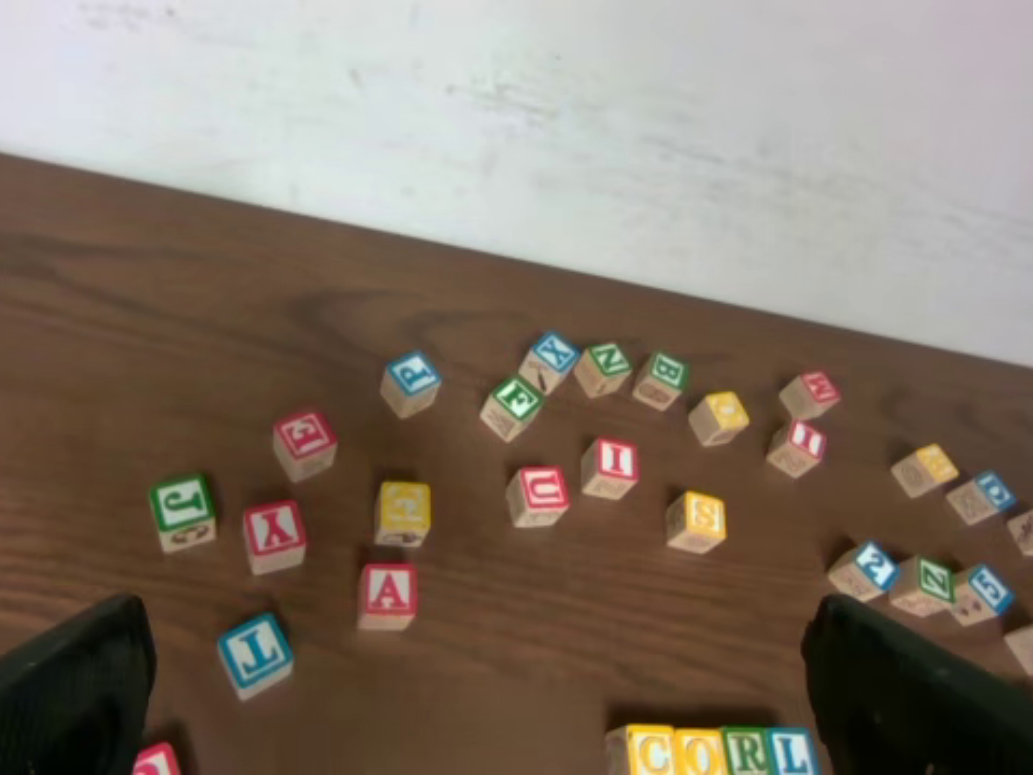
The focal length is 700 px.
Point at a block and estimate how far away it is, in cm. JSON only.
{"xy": [257, 655], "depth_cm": 36.2}
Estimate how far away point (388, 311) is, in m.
0.549
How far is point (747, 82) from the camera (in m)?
0.486
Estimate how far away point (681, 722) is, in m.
0.432
